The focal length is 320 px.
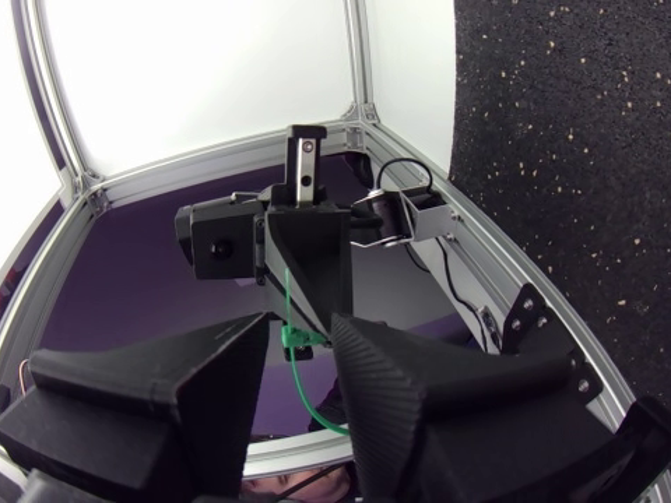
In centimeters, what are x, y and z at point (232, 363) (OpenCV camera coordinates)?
(-2.3, 2.6, 6.6)

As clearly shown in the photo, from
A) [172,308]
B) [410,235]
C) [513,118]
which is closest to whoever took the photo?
[513,118]

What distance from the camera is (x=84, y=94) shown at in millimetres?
512

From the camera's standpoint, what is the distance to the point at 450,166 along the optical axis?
1.514 ft

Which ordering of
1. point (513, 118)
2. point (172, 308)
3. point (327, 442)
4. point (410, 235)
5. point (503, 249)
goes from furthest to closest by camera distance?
point (172, 308)
point (410, 235)
point (503, 249)
point (513, 118)
point (327, 442)

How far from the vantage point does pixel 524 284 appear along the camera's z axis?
0.318 metres

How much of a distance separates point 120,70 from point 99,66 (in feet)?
0.197

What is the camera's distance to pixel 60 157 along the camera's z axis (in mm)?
535

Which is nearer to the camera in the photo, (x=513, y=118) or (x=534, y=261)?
(x=513, y=118)

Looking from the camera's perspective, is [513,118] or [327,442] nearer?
[327,442]

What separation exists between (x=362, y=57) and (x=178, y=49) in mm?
428

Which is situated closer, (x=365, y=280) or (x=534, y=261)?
(x=534, y=261)

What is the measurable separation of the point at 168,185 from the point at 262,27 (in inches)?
17.58

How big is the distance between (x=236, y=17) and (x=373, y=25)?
30.3 cm

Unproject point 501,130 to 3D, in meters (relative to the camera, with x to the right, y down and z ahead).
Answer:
(0.203, -0.141, 0.326)

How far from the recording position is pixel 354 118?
735 millimetres

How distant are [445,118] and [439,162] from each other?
0.087m

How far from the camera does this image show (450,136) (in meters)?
0.457

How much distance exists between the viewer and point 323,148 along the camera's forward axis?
75.8 centimetres

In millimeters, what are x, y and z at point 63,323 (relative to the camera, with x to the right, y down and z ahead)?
(-1617, 469, 1359)

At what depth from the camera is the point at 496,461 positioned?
0.032 m

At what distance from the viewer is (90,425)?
31 mm

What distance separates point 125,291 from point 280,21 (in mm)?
1692
